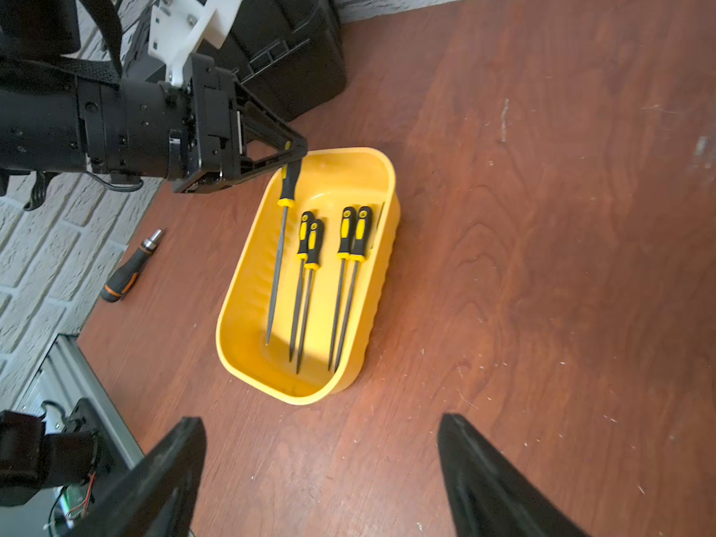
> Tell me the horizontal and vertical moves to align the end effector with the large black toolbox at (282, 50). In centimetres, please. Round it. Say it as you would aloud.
six centimetres to the left, fourteen centimetres up
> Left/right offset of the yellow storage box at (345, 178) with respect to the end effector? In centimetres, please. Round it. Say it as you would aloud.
two centimetres to the right
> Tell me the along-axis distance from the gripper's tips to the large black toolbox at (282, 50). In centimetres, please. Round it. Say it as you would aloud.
forty-one centimetres
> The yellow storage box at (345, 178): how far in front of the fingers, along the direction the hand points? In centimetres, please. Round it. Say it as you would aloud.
thirty-one centimetres
